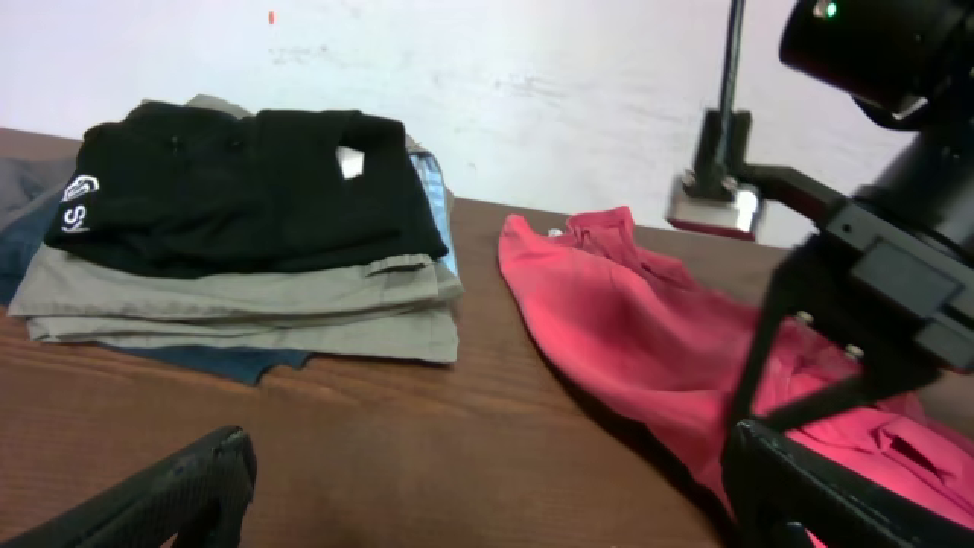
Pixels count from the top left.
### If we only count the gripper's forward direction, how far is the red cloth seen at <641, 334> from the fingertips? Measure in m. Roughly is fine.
0.23m

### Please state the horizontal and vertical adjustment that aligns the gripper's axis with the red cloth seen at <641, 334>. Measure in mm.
right by 110mm, down by 125mm

